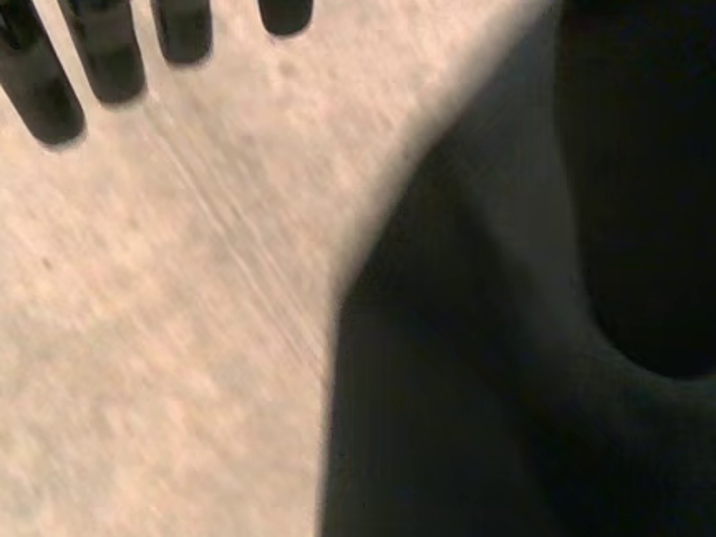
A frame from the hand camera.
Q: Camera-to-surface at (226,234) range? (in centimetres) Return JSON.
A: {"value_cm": 51.1}
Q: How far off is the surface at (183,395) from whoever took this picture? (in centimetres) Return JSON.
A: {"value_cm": 48.8}
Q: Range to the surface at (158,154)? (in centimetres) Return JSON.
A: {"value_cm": 49.6}
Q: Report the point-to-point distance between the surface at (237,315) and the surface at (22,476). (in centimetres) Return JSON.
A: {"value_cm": 19.3}
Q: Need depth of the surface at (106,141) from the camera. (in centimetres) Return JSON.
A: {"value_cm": 48.2}
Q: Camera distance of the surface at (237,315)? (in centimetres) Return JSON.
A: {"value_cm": 50.9}
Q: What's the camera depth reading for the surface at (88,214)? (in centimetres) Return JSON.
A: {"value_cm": 47.3}
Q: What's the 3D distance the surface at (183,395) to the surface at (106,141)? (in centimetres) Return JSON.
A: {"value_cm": 20.3}
